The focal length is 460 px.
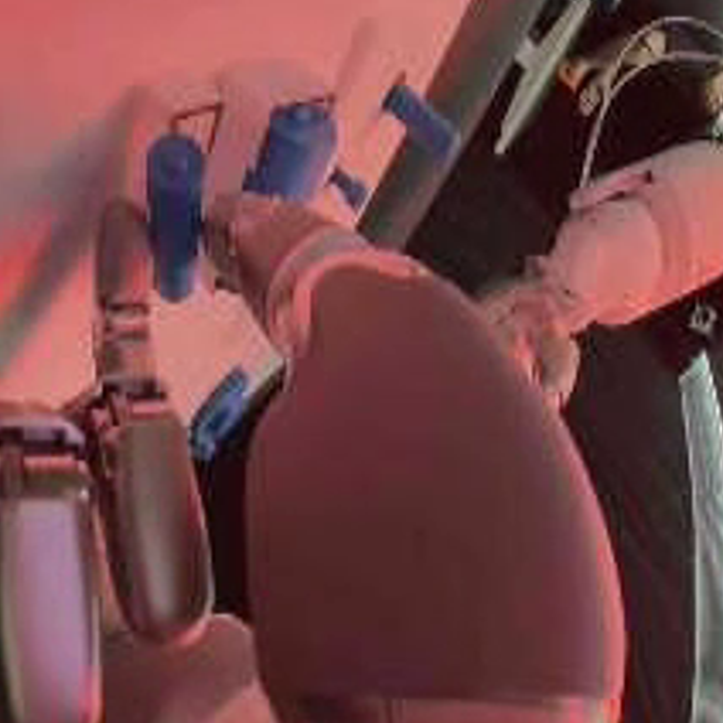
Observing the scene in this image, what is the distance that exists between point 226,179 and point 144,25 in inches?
1.98

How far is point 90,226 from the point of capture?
11.4 cm

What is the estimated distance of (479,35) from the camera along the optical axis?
15.08 inches

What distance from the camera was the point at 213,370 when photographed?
30.0 cm

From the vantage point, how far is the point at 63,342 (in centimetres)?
13.2

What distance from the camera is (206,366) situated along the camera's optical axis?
0.928 feet

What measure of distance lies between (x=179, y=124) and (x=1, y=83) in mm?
46

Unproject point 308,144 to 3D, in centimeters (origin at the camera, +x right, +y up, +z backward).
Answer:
(-1.4, 5.3, -13.7)

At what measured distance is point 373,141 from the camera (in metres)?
0.282

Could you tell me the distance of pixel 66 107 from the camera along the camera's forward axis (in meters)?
0.083

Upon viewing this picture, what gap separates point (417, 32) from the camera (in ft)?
0.799

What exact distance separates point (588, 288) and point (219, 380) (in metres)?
0.358

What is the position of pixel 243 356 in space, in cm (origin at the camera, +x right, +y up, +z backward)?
(-8.9, 0.3, -34.4)

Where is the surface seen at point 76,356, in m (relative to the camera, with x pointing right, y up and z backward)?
(-0.101, 0.001, -0.144)

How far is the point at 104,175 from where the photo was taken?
0.349 feet

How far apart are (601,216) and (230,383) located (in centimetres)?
38.8

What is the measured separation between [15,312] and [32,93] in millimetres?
55

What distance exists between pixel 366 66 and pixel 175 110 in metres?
0.130
